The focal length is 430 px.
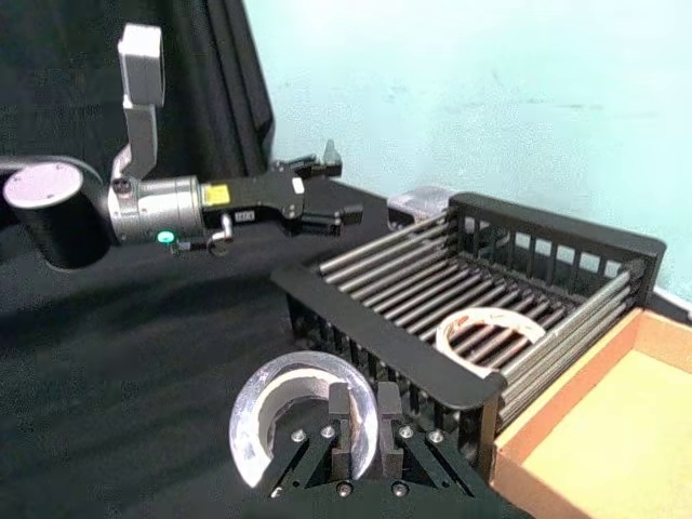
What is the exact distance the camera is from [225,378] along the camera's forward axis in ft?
1.26

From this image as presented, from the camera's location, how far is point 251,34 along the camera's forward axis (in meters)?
1.00

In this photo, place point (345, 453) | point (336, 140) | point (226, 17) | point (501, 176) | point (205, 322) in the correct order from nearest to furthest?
point (345, 453), point (205, 322), point (501, 176), point (336, 140), point (226, 17)

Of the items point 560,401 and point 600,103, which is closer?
point 560,401

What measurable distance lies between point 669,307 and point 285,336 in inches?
14.86

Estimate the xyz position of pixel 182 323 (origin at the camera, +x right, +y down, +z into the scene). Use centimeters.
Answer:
(-18.5, 6.5, 47.3)

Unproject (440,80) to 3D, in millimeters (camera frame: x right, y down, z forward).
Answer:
(127, -256, 586)

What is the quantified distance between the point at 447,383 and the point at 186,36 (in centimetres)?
105.4

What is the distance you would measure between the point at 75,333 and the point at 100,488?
0.780 ft

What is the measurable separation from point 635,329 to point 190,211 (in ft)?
1.30

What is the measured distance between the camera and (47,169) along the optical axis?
0.36 m

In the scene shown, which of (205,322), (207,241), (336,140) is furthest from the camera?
(336,140)

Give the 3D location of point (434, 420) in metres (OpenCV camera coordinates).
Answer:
(0.057, 0.103, 0.284)

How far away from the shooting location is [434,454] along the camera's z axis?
151 millimetres

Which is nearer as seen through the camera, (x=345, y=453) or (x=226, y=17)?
(x=345, y=453)

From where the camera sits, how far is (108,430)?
34.4cm

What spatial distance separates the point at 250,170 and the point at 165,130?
0.740 ft

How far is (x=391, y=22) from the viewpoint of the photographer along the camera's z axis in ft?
2.05

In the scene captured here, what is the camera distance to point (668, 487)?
25.7 centimetres

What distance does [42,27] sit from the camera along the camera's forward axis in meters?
0.88

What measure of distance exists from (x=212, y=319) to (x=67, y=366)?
14.6 centimetres

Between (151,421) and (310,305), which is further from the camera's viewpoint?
(151,421)

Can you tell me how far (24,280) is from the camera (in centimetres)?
61.8
